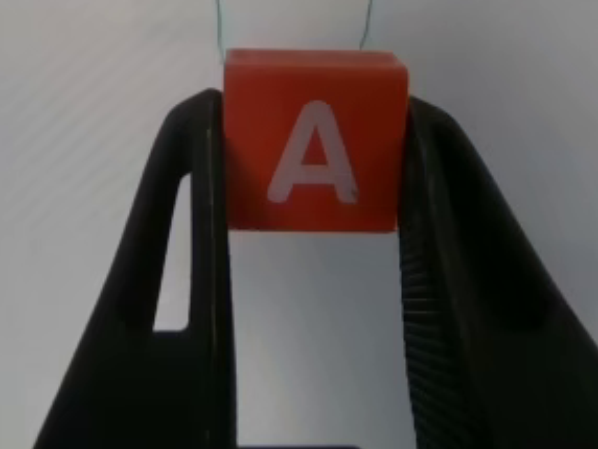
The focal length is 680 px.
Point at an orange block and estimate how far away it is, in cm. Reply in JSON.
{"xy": [312, 103], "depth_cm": 10.7}
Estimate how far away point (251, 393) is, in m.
0.22
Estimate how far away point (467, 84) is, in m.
0.20
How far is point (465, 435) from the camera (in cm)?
7.1
